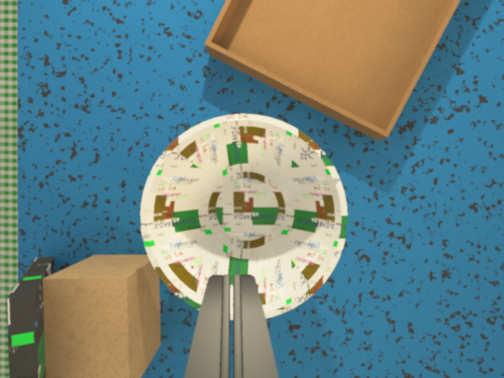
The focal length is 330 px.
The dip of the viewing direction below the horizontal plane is 87°.
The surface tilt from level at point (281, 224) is 55°.
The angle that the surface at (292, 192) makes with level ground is 56°.
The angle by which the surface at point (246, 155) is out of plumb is 33°.
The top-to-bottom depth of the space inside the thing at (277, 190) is 7.4 cm.
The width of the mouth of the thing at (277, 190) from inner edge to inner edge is 15.6 cm.
